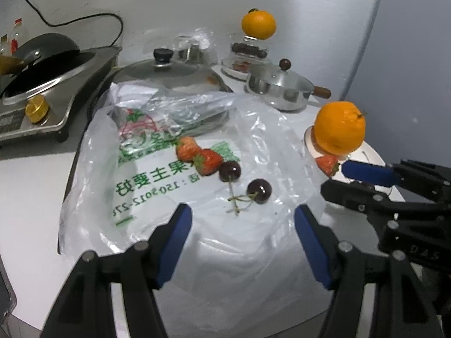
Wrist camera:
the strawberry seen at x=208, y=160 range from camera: 9 inches
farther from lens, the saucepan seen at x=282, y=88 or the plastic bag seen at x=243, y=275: The saucepan
